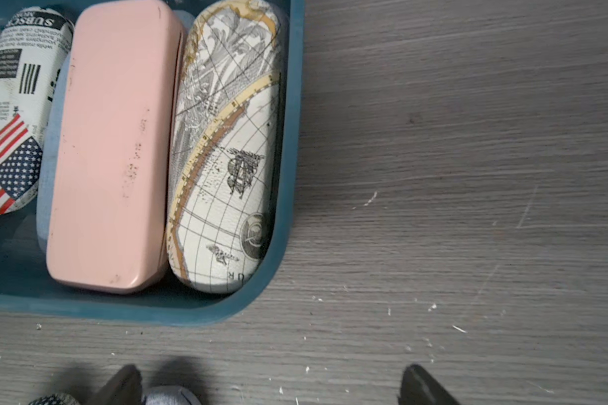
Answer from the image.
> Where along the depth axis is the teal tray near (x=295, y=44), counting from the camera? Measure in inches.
Roughly 7.1 inches.
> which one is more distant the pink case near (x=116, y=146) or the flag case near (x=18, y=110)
Probably the flag case.
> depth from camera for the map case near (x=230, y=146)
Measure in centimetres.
Looks like 17.6 centimetres.
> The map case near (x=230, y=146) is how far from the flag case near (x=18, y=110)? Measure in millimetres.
I get 192 millimetres.
